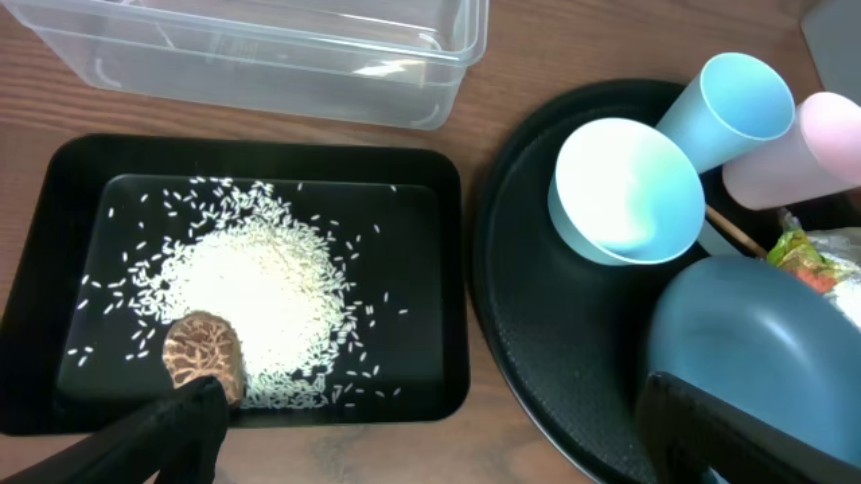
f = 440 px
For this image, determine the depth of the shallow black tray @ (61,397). 27.1 cm
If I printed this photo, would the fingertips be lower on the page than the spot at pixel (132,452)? no
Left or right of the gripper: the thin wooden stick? right
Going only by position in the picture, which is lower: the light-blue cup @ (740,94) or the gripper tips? the gripper tips
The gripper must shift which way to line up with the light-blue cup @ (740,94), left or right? right
